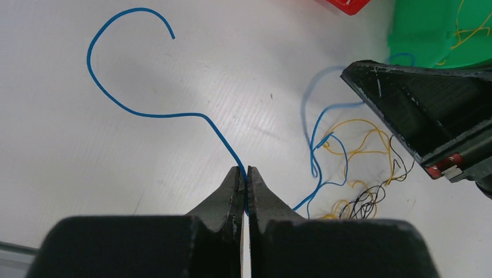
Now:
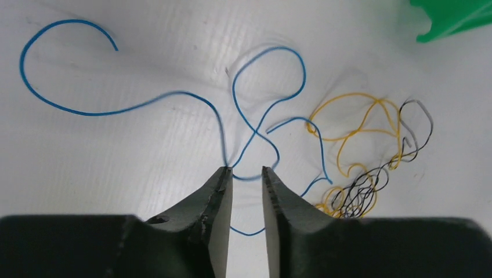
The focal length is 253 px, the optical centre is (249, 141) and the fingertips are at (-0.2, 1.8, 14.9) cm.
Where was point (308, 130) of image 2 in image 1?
[323, 144]
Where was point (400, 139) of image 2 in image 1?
[391, 163]
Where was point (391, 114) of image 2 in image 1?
[385, 140]
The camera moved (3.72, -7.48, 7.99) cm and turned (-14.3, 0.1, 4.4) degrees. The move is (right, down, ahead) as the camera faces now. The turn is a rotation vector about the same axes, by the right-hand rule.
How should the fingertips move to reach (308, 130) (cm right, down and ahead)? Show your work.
Same point in image 1: (323, 144)
Lens distortion: small
With the camera's turn undone = (323, 144) rotated by (14.3, -0.1, -4.4) degrees = (322, 74)
Shift in y = 74 - 130 = -56 px
Pixels from centre = 74 - 141 = -67 px
Depth = (focal length * move down - pixels from centre * move ahead) / shift = (253 * (-7.48) - (-67) * 7.99) / (-56) = (-1892.44 - (-535.33)) / (-56) = -1357.11 / (-56) = 24.2 cm
Right of the camera = (x - centre x) * depth / focal length = (308 - 249) * 24.2 / 253 = 5.6 cm
Down from the camera = (y - centre y) * depth / focal length = (130 - 141) * 24.2 / 253 = -1.1 cm
Offset = (right, down, depth) - fingertips = (5.6, -1.1, 24.2) - (-0.2, 1.8, 14.9) = (5.8, -2.9, 9.3) cm
Between the fingers? no
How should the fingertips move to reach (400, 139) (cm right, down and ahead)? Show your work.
Same point in image 1: (391, 163)
Lens distortion: small
With the camera's turn undone = (391, 163) rotated by (14.3, -0.1, -4.4) degrees = (391, 88)
Shift in y = 88 - 139 = -51 px
Pixels from centre = 88 - 141 = -53 px
Depth = (focal length * move down - pixels from centre * move ahead) / shift = (253 * (-7.48) - (-53) * 7.99) / (-51) = (-1892.44 - (-423.47)) / (-51) = -1468.97 / (-51) = 28.8 cm
Right of the camera = (x - centre x) * depth / focal length = (400 - 249) * 28.8 / 253 = 17.2 cm
Down from the camera = (y - centre y) * depth / focal length = (139 - 141) * 28.8 / 253 = -0.2 cm
Offset = (right, down, depth) - fingertips = (17.2, -0.2, 28.8) - (-0.2, 1.8, 14.9) = (17.4, -2.0, 13.9) cm
Between the fingers? no
